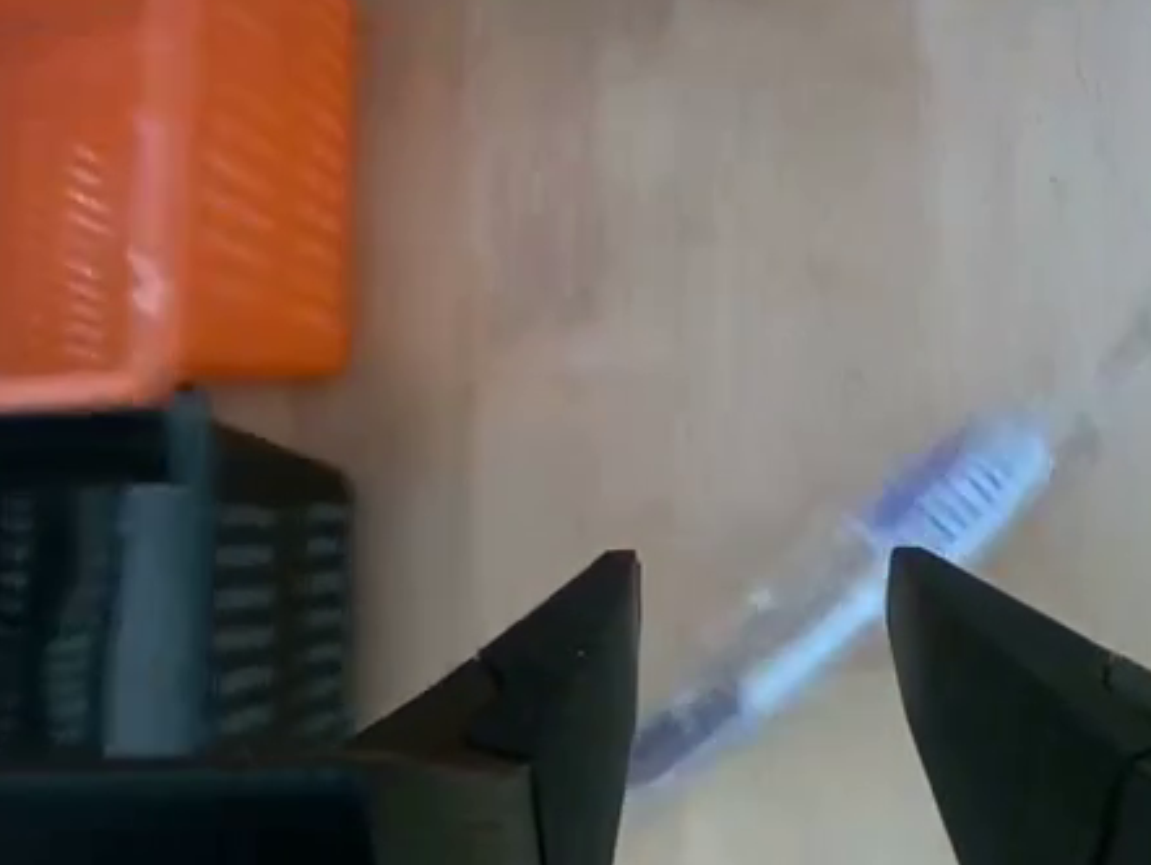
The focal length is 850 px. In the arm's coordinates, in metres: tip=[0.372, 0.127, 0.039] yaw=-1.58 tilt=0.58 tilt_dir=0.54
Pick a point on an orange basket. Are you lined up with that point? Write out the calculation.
Orange basket: at (97, 95)
Going straight down, the gripper lands at: (816, 569)
Gap right in the image ≈ -0.177 m
Gap up in the image ≈ 0.116 m
Image right, in the arm's axes = (cos(yaw), sin(yaw)) = (cos(-1.58), sin(-1.58)) = (-0.009, -1.000)
Image up, in the arm's axes = (-sin(yaw), cos(yaw)) = (1.000, -0.009)
Move = gap right * image right + gap up * image up = -0.177 * (-0.009, -1.000) + 0.116 * (1.000, -0.009) = (0.118, 0.176) m
Goal = tip + move = (0.372, 0.127) + (0.118, 0.176) = (0.490, 0.303) m
Length of the move = sqrt(0.118^2 + 0.176^2) = 0.212 m
Lined up (within 0.02 m)? 0.212 >= 0.02, so no
